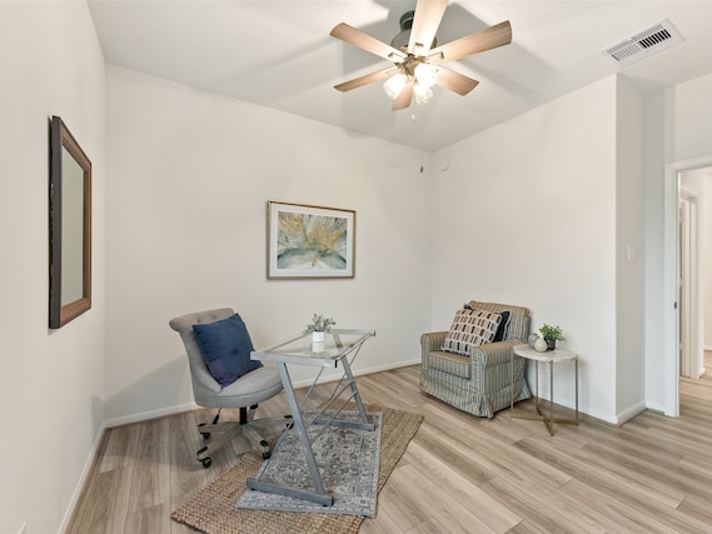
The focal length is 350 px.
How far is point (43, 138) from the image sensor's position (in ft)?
4.79

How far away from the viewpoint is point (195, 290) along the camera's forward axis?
121 inches

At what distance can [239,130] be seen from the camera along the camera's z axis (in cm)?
327

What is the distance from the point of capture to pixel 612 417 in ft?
8.85

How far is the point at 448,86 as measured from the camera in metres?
2.37

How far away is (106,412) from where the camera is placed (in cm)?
274

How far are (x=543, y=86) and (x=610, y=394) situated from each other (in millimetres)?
2607

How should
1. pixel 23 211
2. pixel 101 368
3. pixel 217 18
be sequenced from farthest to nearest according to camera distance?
1. pixel 101 368
2. pixel 217 18
3. pixel 23 211

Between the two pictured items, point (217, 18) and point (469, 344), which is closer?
point (217, 18)

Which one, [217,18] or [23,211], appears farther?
[217,18]

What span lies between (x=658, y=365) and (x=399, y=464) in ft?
8.22

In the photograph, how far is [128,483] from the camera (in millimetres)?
2052

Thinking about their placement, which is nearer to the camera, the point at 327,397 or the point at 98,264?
the point at 98,264

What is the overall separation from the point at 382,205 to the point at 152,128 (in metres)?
2.38

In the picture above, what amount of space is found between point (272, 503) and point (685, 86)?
4.31 metres

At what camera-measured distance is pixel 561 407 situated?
3.02 metres

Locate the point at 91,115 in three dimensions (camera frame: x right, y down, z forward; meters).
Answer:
(-1.70, -0.98, 2.31)

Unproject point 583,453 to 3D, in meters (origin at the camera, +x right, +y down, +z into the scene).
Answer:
(1.54, 1.26, 2.28)

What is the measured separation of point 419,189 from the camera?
4459 mm

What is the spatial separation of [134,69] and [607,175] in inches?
152

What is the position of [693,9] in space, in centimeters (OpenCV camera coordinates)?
(200, -153, 196)

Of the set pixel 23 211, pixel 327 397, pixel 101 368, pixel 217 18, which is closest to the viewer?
pixel 23 211

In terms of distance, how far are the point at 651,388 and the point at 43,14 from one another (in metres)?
4.64
